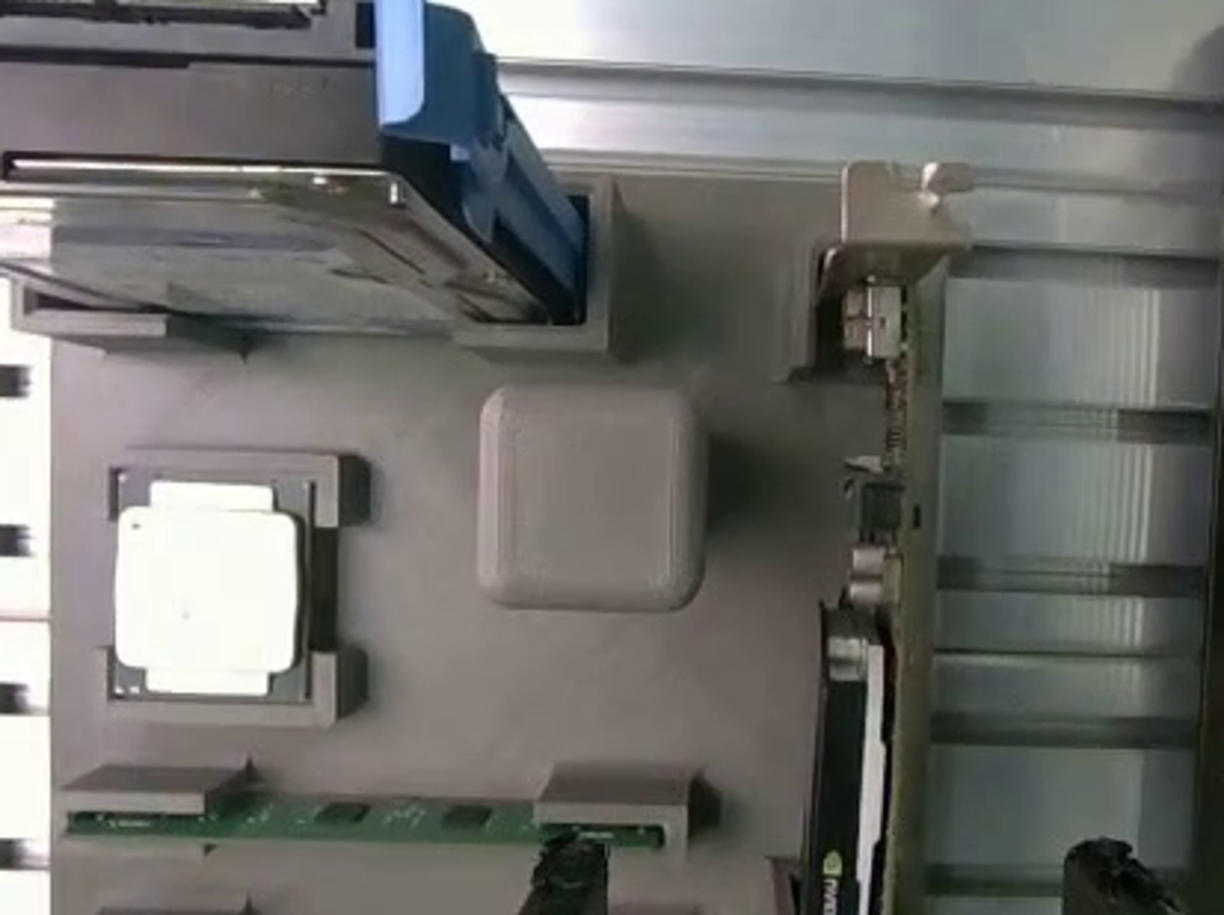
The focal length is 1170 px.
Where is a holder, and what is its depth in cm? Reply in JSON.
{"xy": [600, 504], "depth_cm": 14.9}
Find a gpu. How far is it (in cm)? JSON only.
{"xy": [866, 679], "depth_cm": 21.7}
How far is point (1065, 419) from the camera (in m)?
0.298
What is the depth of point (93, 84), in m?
0.136
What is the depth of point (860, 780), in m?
0.217
